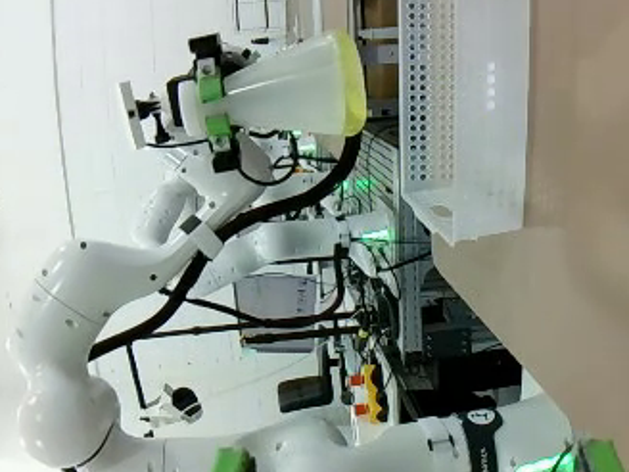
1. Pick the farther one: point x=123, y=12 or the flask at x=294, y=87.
point x=123, y=12
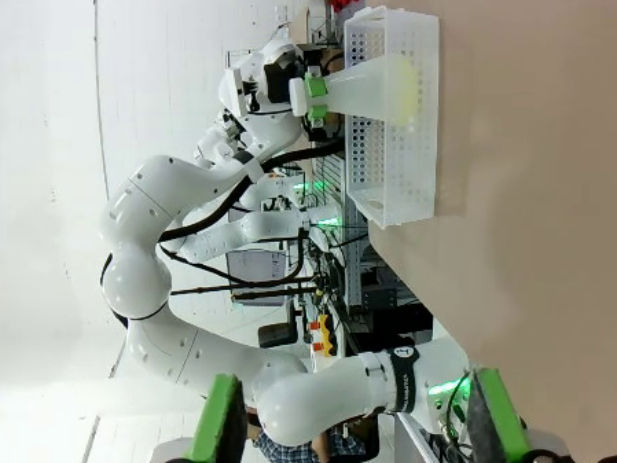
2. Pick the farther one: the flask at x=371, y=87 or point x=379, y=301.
point x=379, y=301
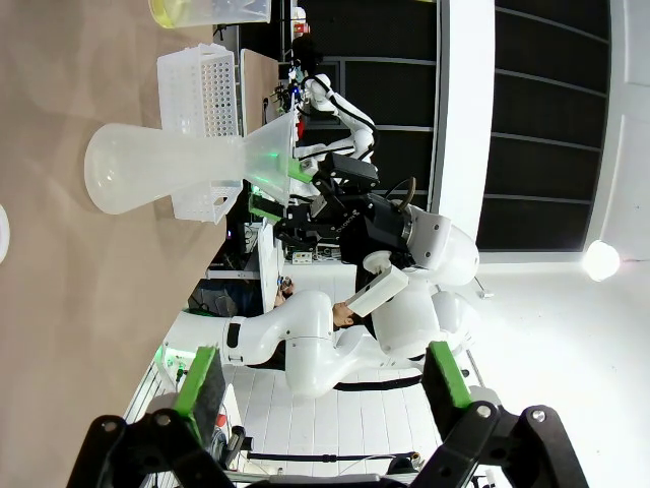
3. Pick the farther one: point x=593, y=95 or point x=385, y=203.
point x=593, y=95
